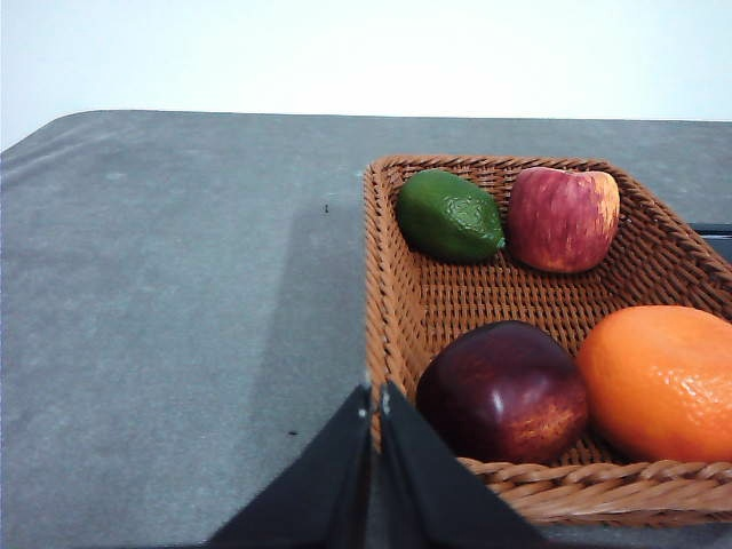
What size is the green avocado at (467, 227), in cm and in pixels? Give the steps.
Real size: about 8.0 cm
Endpoints: (399, 193), (504, 246)
Apparent size = sqrt((504 - 399)^2 + (246 - 193)^2) = 118 px
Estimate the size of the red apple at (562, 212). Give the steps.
Real size: about 6.3 cm
Endpoints: (558, 271), (566, 171)
Apparent size = sqrt((566 - 558)^2 + (271 - 171)^2) = 100 px
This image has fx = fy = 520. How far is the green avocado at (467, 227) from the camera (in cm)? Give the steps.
Distance = focal length * real size / apparent size = 520 * 8.0 / 118 = 35.3 cm
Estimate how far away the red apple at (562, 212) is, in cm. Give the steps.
Distance = focal length * real size / apparent size = 520 * 6.3 / 100 = 32.8 cm
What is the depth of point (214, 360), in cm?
29.9
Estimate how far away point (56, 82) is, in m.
0.668
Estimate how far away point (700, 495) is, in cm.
16.3
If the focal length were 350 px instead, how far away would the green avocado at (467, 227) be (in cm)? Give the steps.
Distance = focal length * real size / apparent size = 350 * 8.0 / 118 = 23.7 cm
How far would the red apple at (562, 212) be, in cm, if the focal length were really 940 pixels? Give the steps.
Distance = focal length * real size / apparent size = 940 * 6.3 / 100 = 59.2 cm
